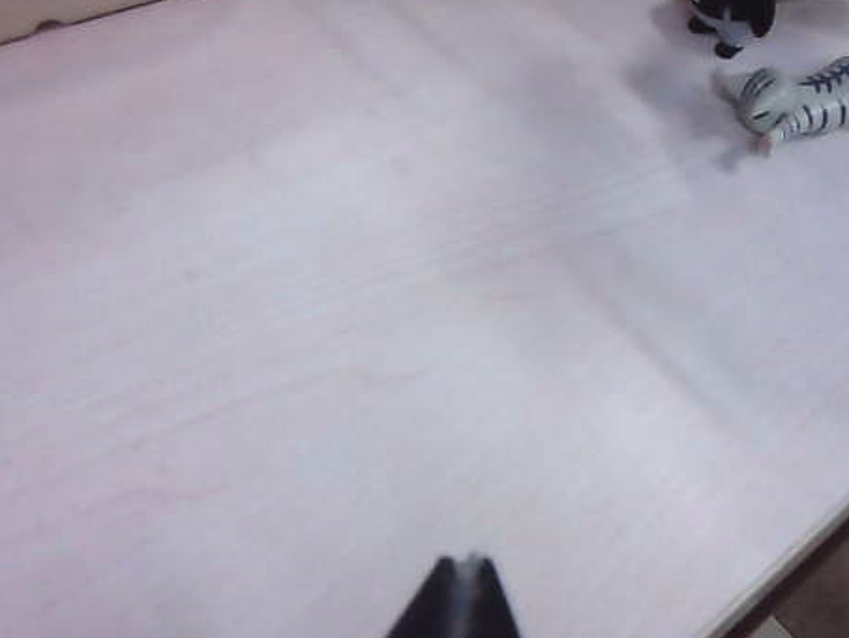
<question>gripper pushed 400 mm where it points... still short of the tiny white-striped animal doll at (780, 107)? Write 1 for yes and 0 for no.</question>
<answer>0</answer>
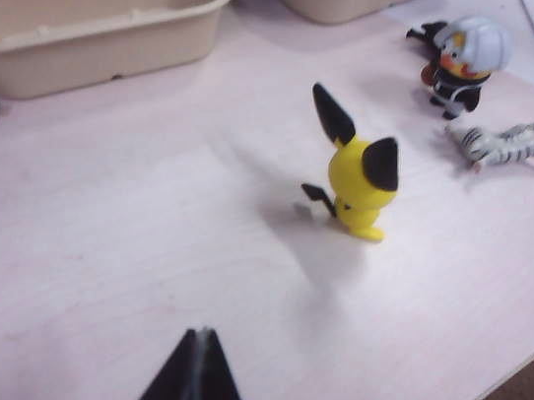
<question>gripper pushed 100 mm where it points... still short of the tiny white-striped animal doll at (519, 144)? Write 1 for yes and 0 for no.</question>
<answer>1</answer>
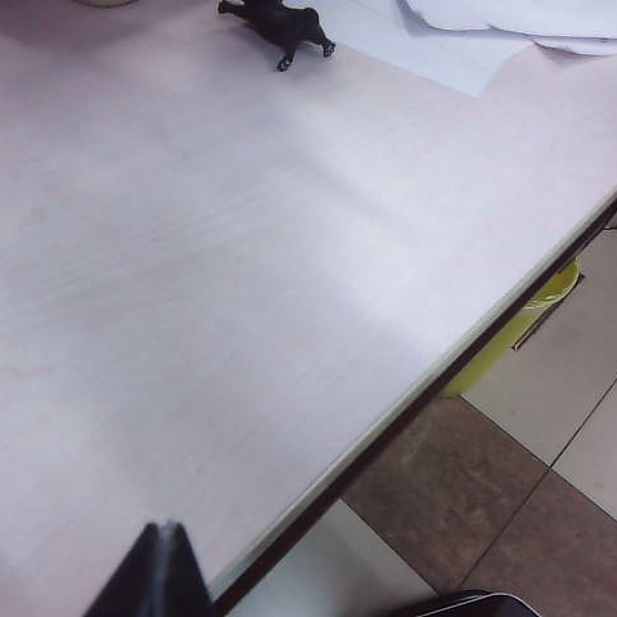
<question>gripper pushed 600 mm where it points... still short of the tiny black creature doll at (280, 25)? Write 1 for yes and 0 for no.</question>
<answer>0</answer>
